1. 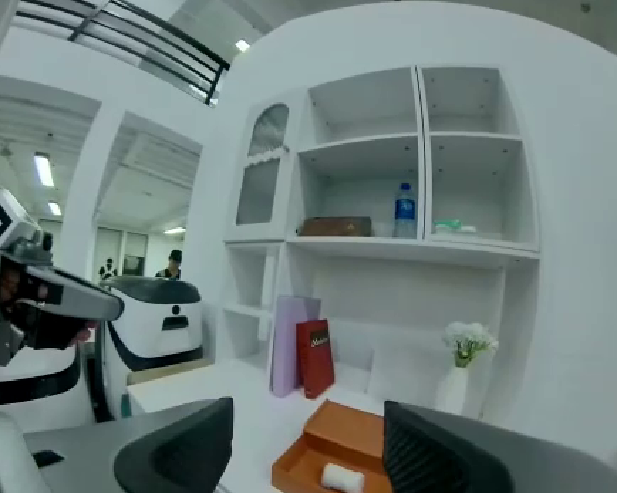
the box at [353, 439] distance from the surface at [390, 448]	15.9 inches
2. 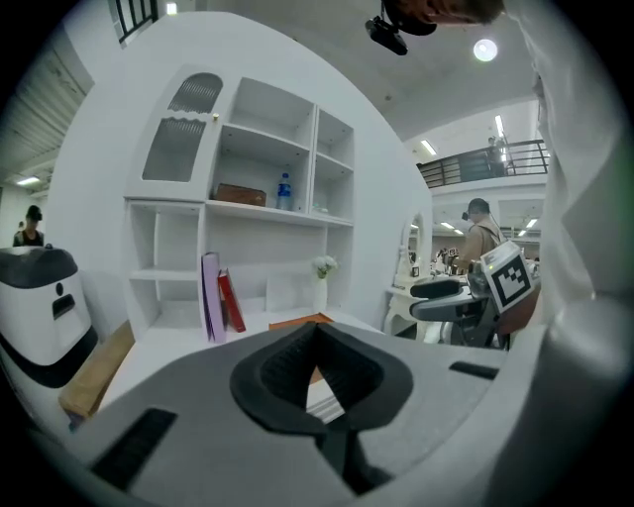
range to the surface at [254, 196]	22.3 inches
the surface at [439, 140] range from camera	115.5 inches
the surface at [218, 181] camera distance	24.9 inches
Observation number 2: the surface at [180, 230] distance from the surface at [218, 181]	12.2 inches
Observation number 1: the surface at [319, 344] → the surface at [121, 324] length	40.2 inches
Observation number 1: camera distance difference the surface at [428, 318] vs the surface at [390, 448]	24.0 inches
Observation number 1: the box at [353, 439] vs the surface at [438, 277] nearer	The box at [353, 439]
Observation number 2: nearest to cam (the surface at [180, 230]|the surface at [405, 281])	The surface at [180, 230]
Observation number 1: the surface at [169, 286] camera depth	42.5 inches
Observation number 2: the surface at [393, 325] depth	57.1 inches
